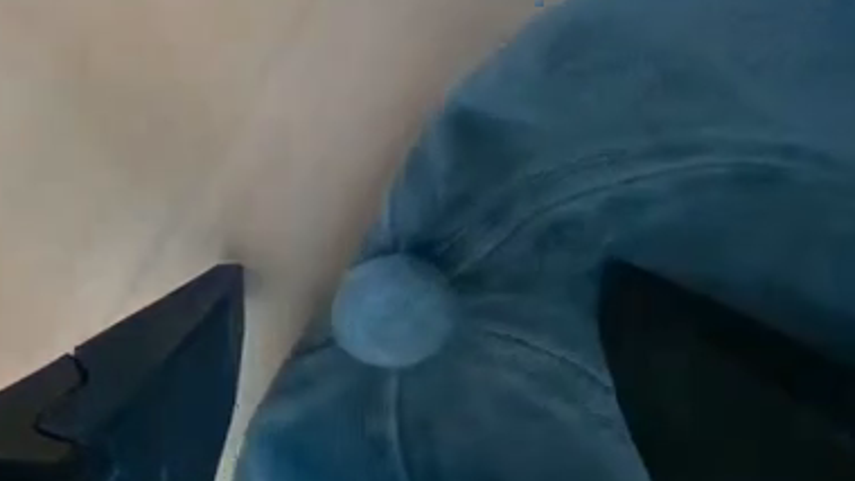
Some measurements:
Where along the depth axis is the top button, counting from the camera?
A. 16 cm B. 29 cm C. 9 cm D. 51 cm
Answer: C. 9 cm
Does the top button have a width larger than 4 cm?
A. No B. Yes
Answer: A. No
